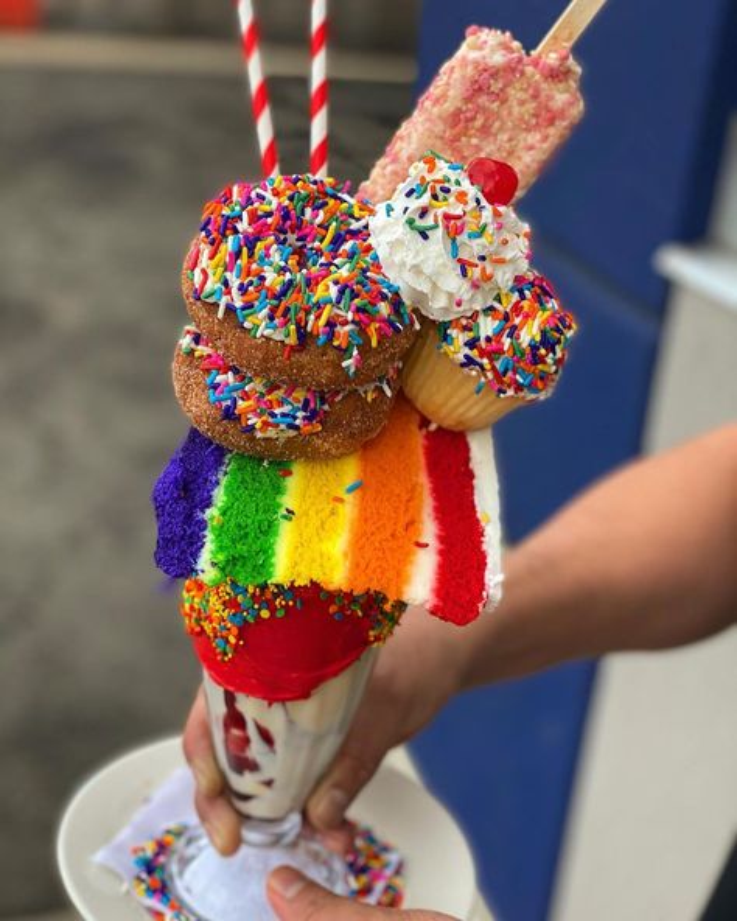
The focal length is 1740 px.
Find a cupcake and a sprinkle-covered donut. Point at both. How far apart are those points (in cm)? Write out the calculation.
Cupcake: at (470, 294), depth ≈ 60.1 cm
Sprinkle-covered donut: at (296, 283), depth ≈ 59.0 cm
Offset in the image plane ≈ 6.0 cm
Depth offset = 60.1 - 59.0 = 1.1 cm
Straight-line distance = sqrt(offset in the image plane^2 + depth offset^2) = sqrt(6.0^2 + 1.1^2) = 6.1 cm
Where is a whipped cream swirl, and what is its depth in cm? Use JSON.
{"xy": [448, 241], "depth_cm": 59.6}
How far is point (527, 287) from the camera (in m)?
0.616
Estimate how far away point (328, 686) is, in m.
0.675
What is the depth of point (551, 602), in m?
0.863
